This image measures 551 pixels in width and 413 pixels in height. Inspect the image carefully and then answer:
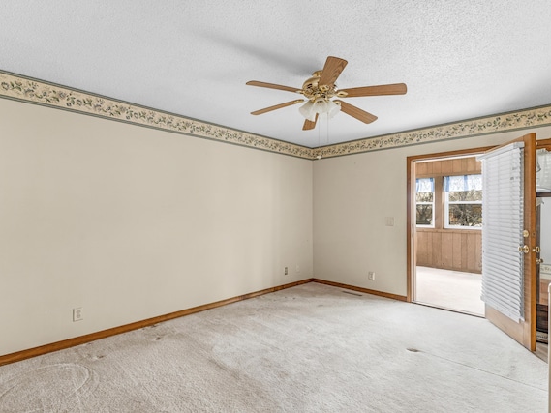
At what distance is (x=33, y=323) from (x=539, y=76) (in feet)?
16.0

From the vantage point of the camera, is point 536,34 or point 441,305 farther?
point 441,305

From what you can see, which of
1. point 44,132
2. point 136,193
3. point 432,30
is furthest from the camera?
point 136,193

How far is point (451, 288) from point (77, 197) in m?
5.59

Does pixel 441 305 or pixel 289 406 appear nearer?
pixel 289 406

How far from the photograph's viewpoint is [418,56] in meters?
2.31

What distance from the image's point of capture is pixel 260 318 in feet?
11.9

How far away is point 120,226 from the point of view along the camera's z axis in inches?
124

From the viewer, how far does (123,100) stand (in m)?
3.15

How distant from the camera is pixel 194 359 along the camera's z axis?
2.60m

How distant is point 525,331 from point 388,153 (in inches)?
105

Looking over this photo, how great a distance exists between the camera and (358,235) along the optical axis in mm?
4975

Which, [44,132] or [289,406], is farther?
[44,132]

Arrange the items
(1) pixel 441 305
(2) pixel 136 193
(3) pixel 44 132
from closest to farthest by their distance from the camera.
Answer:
(3) pixel 44 132, (2) pixel 136 193, (1) pixel 441 305

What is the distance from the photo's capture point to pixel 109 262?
3.07 m

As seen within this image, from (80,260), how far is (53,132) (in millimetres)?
1235

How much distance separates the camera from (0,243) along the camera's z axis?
7.98 feet

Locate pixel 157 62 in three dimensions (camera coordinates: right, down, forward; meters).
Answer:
(-0.93, -1.13, 2.35)

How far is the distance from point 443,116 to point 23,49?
422 cm

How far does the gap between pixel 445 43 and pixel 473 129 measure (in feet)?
7.30

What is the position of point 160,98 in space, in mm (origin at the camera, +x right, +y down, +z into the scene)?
(-1200, -1126, 3109)

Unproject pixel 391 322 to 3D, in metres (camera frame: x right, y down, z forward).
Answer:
(1.33, 1.34, 3.57)

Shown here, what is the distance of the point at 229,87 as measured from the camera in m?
2.85
